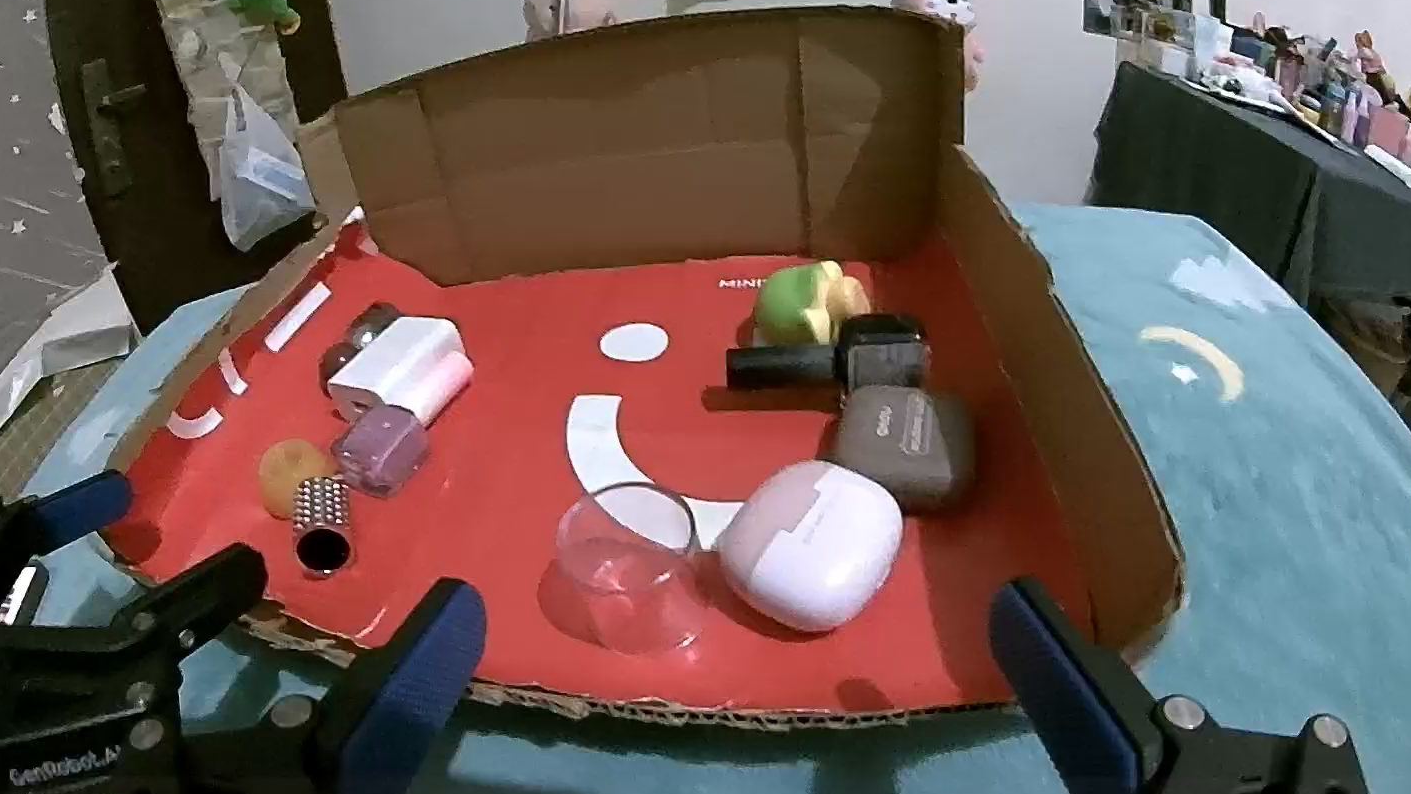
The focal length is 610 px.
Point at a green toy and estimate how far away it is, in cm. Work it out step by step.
Location: (803, 303)
Opposite edges: (754, 305), (871, 301)
Apparent size = sqrt((871 - 754)^2 + (305 - 301)^2) = 117 px
Real size ≈ 5.1 cm
Distance from the camera = focal length * real size / apparent size = 610 * 5.1 / 117 = 26.6 cm
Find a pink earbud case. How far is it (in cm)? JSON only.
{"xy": [812, 548], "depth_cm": 16.0}
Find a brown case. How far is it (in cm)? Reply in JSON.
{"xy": [909, 448], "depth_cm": 19.2}
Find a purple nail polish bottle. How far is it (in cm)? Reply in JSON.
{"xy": [382, 454], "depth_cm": 21.2}
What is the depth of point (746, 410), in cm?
24.3
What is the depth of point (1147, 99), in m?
0.918
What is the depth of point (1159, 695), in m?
0.133
